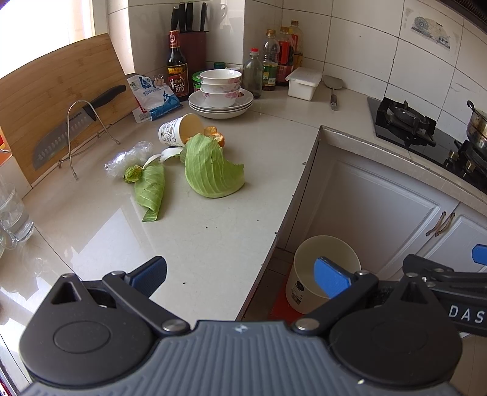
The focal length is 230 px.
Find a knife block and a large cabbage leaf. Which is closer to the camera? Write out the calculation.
Knife block: at (190, 40), depth ≈ 58.2 cm
Large cabbage leaf: at (210, 166), depth ≈ 34.6 cm
Compare the depths: 34.6 < 58.2
Closer: large cabbage leaf
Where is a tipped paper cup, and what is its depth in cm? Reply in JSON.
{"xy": [180, 129], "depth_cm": 40.6}
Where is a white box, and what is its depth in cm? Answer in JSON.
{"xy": [304, 83], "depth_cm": 67.2}
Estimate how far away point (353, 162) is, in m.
0.672
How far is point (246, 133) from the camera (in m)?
0.534
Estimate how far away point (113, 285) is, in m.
0.079
